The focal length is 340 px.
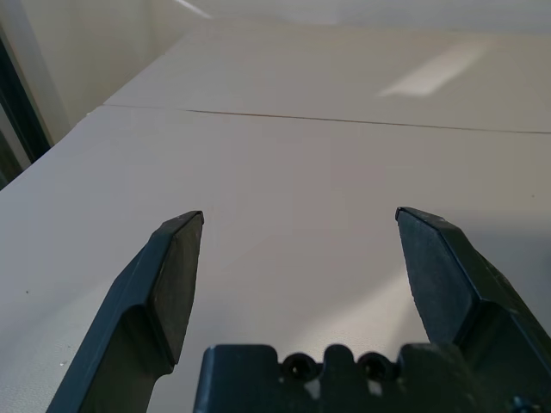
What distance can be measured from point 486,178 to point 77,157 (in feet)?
1.285

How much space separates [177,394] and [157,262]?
11.8 centimetres

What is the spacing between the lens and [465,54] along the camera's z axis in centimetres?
57.8

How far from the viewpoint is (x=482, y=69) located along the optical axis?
0.525 m

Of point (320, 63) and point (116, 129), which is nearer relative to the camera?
point (116, 129)

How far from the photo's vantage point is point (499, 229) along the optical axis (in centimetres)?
26.4

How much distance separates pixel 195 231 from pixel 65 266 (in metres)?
0.170

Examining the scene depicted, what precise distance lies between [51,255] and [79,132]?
0.184 m

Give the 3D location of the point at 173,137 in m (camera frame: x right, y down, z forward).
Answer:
(-0.110, -0.077, 0.363)

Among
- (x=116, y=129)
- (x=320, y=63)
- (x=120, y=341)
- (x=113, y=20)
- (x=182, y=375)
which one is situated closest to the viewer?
(x=120, y=341)

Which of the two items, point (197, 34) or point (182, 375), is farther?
point (197, 34)

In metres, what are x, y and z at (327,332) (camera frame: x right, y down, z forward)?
(0.030, 0.073, 0.200)

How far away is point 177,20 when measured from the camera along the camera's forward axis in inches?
31.19

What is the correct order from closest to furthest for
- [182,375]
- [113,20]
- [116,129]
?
[182,375] < [116,129] < [113,20]

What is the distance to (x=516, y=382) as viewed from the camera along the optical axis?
6.7 centimetres

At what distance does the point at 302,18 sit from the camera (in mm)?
728

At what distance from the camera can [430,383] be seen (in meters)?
0.056

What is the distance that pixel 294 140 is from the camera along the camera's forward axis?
0.361m

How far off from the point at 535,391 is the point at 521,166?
329 mm

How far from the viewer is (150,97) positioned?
434mm

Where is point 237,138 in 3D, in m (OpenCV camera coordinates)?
(-0.042, -0.075, 0.362)

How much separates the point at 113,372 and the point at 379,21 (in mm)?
799

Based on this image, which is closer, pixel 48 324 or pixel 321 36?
pixel 48 324
